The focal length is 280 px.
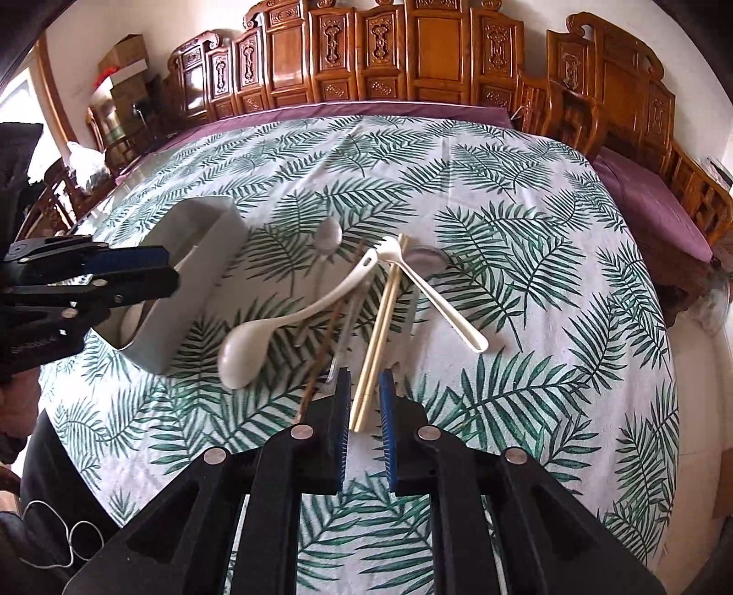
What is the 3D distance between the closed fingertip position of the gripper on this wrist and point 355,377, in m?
0.079

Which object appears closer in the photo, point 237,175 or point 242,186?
point 242,186

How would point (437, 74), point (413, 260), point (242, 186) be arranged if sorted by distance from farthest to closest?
point (437, 74) → point (242, 186) → point (413, 260)

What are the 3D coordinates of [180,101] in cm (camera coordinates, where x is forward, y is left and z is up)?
(116.6, 121.1, 136.1)

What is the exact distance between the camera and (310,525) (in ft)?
0.478

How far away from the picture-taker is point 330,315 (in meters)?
0.240

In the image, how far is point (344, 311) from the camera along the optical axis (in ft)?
0.787

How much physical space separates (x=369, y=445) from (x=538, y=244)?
264mm

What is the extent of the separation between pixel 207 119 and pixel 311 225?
167.0cm

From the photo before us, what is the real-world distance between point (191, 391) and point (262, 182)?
1.067ft

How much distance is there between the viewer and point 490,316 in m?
0.222

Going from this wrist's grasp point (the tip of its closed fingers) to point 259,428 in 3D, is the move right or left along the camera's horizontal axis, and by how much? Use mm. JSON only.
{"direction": "left", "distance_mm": 80}

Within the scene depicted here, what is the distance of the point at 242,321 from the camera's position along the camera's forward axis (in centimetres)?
24.6

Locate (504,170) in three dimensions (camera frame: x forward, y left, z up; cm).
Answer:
(35.7, -21.3, 21.1)

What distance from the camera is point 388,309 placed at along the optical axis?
0.760 ft

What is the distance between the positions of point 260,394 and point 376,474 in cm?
10.7

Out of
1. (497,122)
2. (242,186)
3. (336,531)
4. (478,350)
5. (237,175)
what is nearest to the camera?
(336,531)

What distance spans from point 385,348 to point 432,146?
14.63 inches

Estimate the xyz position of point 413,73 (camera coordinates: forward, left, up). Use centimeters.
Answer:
(85.1, -20.1, 97.4)

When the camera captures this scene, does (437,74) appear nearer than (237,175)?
No

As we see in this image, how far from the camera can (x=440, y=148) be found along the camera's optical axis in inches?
15.78

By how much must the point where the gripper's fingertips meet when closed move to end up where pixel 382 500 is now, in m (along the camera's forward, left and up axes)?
(0.025, -0.010, -0.089)

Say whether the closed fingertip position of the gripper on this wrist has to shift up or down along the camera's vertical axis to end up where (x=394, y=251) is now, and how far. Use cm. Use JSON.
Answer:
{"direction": "up", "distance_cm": 8.7}

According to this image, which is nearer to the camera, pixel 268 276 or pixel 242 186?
pixel 268 276

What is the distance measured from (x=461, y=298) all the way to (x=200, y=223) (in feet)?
1.111

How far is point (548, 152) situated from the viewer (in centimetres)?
39.8

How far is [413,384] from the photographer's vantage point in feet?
0.650
